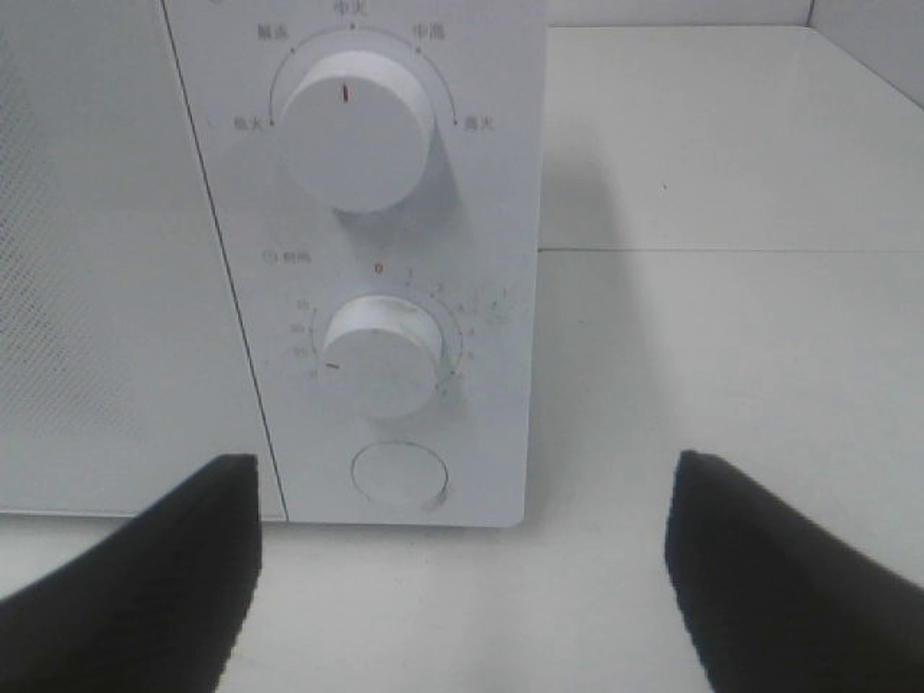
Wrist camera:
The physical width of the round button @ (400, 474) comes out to 1.4 inches.
